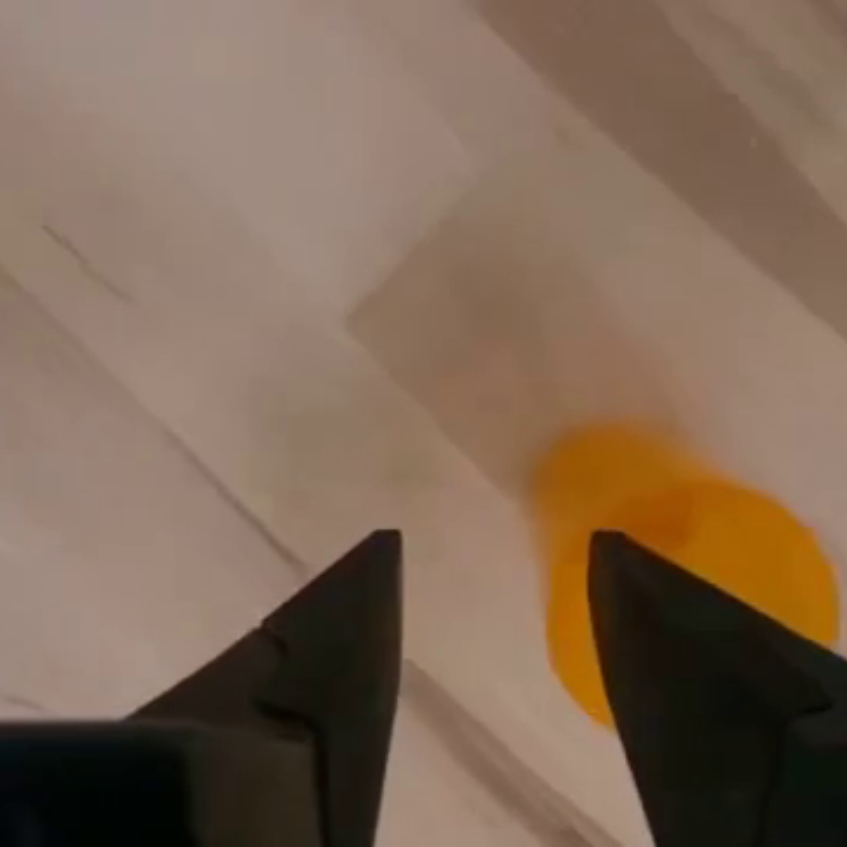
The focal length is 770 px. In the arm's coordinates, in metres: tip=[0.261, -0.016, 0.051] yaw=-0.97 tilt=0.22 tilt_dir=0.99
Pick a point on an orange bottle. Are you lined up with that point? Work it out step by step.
Orange bottle: pixel (617, 481)
Going straight down, the gripper lands at: (505, 465)
Gap right in the picture ≈ 0.026 m
Gap up in the picture ≈ -0.003 m
Picture right, in the arm's axes = (cos(yaw), sin(yaw)) = (cos(-0.97), sin(-0.97)) = (0.565, -0.825)
Picture up, in the arm's axes = (-sin(yaw), cos(yaw)) = (0.825, 0.565)
Move = gap right * picture right + gap up * picture up = 0.026 * (0.565, -0.825) + (-0.003) * (0.825, 0.565) = (0.012, -0.023) m
Target = tip + move = (0.261, -0.016) + (0.012, -0.023) = (0.273, -0.039) m
Distance to move = sqrt(0.012^2 + (-0.023)^2) = 0.026 m
Lined up (within 0.02 m)? 0.026 >= 0.02, so no
